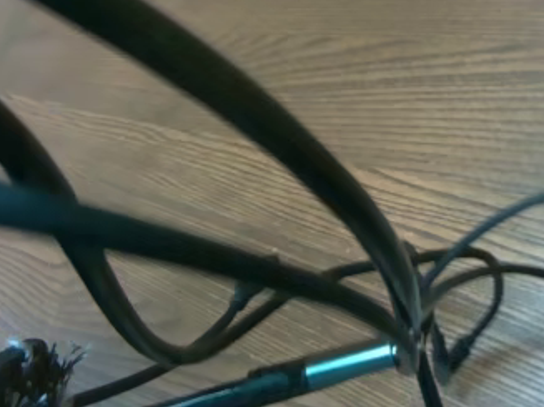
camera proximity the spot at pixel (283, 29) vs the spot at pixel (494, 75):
the spot at pixel (494, 75)
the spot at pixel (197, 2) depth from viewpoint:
65.6 cm
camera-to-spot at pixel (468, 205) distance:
34.9 cm
